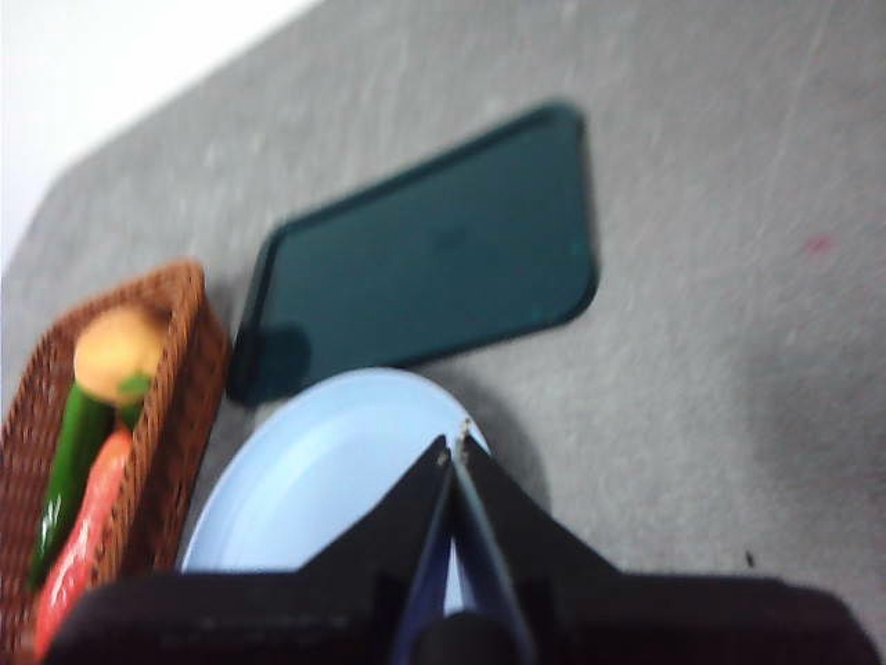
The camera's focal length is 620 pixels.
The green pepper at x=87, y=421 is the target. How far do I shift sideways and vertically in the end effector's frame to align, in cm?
Go 26.6 centimetres to the left and 15.5 centimetres down.
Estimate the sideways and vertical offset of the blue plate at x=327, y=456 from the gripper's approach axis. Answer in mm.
The sideways and vertical offset from the gripper's axis to the blue plate at x=327, y=456 is 72 millimetres to the left and 121 millimetres down.
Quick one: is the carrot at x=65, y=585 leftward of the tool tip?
yes
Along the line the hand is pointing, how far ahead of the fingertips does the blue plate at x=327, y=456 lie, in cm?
19.8 centimetres forward.
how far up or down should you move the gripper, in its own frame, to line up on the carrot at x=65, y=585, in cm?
The up/down offset of the carrot at x=65, y=585 from the tool axis, in the gripper's own frame, is 21.2 centimetres down.
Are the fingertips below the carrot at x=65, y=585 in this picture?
No.
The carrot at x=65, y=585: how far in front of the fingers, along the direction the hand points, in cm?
Around 19.7 centimetres forward.
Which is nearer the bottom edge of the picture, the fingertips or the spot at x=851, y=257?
The fingertips are nearer the bottom of the picture than the spot at x=851, y=257.
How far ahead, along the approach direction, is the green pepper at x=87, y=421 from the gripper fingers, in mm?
It's 298 millimetres.
